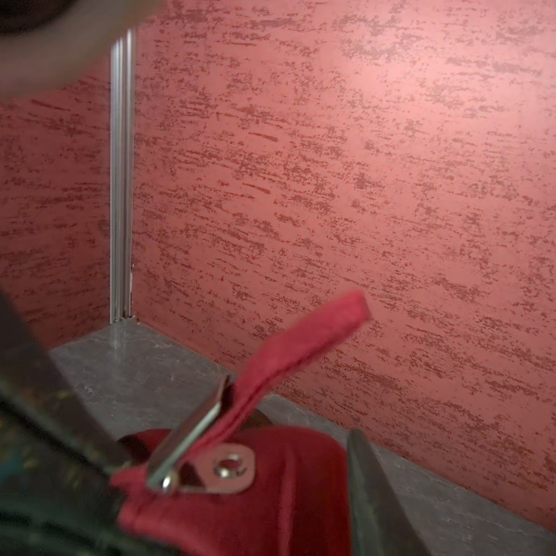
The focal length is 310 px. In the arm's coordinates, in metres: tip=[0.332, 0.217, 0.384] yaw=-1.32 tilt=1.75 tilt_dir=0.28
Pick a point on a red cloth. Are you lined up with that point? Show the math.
Red cloth: pixel (289, 516)
Going straight down, the gripper lands at: (312, 450)
Offset right in the picture ~ -0.006 m
Offset up in the picture ~ -0.025 m
Picture right, in the arm's axes = (cos(yaw), sin(yaw)) = (cos(-1.32), sin(-1.32)) = (0.248, -0.969)
Picture up, in the arm's axes = (-sin(yaw), cos(yaw)) = (0.969, 0.248)
Move = offset right * picture right + offset up * picture up = -0.006 * (0.248, -0.969) + (-0.025) * (0.969, 0.248) = (-0.026, 0.000) m
New position = tip + move = (0.332, 0.217) + (-0.026, 0.000) = (0.306, 0.217) m
Distance to move = sqrt((-0.026)**2 + 0.000**2) = 0.026 m
Lined up (within 0.02 m)? 0.026 >= 0.02, so no
